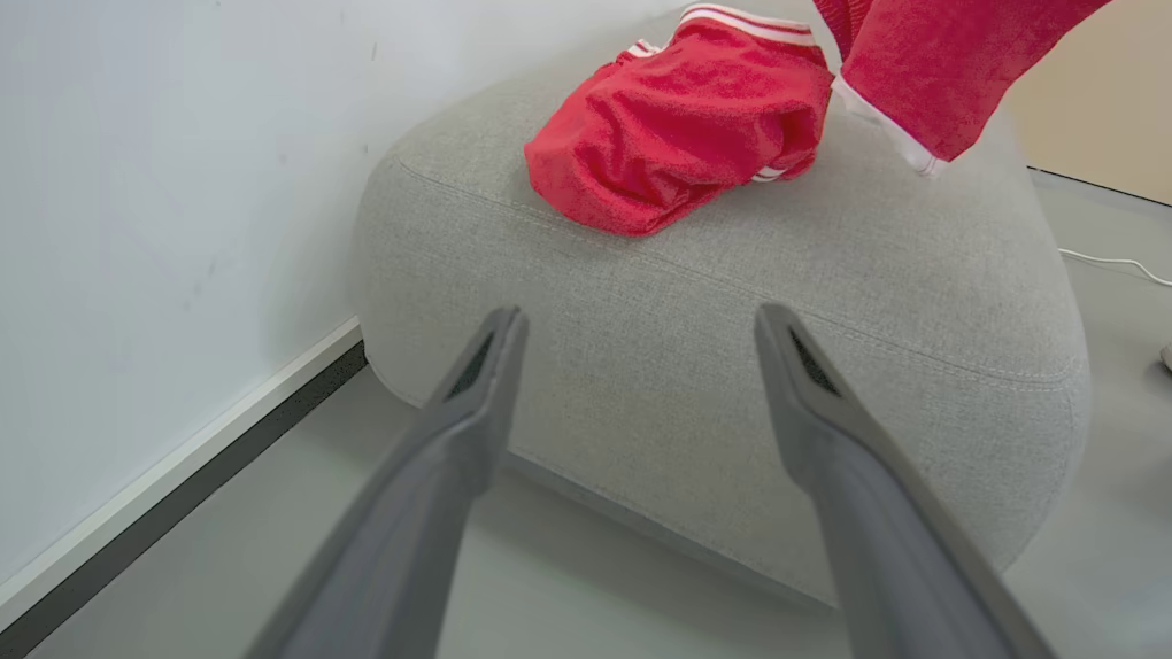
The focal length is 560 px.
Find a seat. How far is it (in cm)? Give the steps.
Location: (718, 358)
Edge pixels: (365, 189), (1088, 411)
Span in the image = sqrt((1088 - 365)**2 + (411 - 189)**2) = 756 px
Physical span ~ 52.3 cm
Depth = focal length * physical span / span in the image = 560 * 52.3 / 756 = 38.7 cm
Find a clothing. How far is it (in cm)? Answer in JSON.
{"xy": [681, 129], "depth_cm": 34.3}
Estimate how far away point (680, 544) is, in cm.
47.6
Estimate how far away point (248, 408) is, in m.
0.526
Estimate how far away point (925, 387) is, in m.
0.327
